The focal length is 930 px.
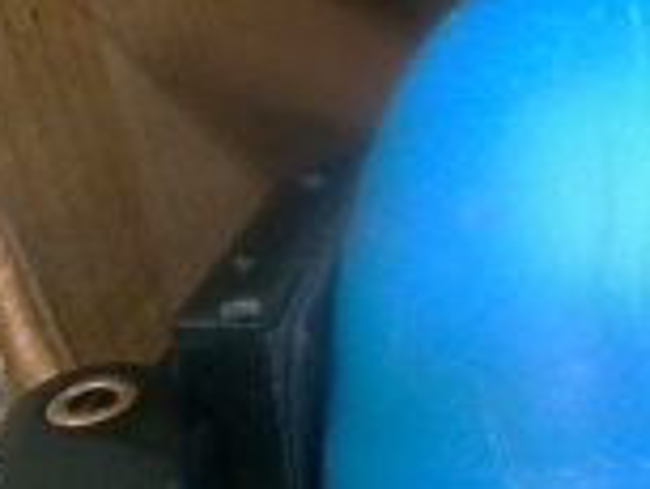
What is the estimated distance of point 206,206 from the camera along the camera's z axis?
0.114m

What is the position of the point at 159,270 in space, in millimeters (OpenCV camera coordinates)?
(-16, 2, 103)

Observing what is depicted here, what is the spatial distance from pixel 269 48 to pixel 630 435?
94mm

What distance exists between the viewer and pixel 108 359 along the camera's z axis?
93 millimetres

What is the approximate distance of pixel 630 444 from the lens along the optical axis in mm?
58

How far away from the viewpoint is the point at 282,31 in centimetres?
14.3

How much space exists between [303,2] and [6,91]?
0.075 m

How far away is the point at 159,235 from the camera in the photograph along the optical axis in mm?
104

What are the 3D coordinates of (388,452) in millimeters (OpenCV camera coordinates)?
(5, 15, 68)

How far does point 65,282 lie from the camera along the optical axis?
0.089 meters

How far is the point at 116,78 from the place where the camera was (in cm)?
10.1

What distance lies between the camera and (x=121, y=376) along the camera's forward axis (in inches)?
2.88

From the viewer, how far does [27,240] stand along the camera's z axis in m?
0.085

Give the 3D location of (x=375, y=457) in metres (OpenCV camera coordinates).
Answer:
(0.004, 0.015, 0.068)
